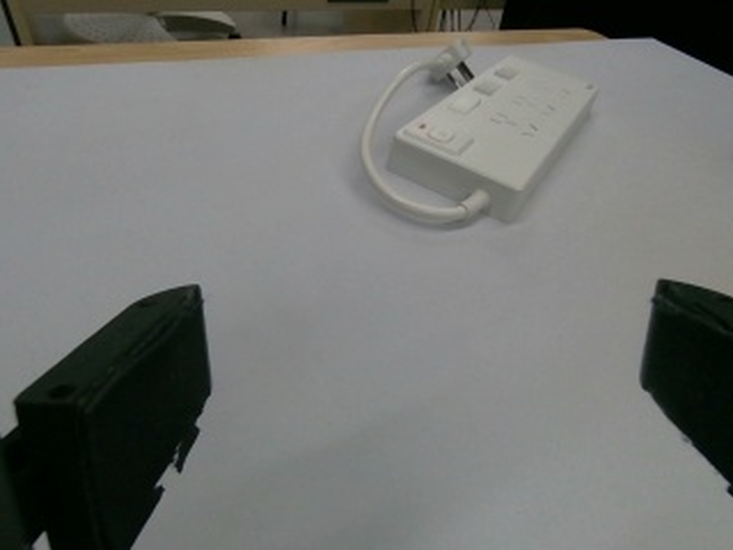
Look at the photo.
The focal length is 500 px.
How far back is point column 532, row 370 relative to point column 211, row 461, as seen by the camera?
Depth difference is 4.7 cm.
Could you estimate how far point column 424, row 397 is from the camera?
19.8 cm from the camera.
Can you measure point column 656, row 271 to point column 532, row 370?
My estimate is 12.2 cm.
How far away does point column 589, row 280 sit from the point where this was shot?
Approximately 26.6 cm.
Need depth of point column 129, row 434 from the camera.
I'd say 6.7 cm.
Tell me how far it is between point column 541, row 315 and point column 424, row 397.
They're about 8.2 cm apart.
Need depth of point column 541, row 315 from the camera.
24.2 cm or so.
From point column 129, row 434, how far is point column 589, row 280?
Roughly 25.1 cm in a straight line.
